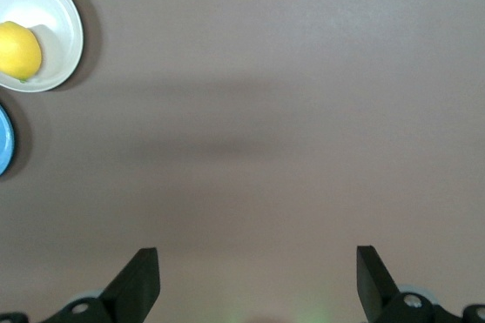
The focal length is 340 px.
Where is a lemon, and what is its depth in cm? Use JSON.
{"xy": [17, 49], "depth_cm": 50.0}
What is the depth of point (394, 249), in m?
0.637
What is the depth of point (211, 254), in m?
0.649
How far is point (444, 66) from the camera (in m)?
0.546
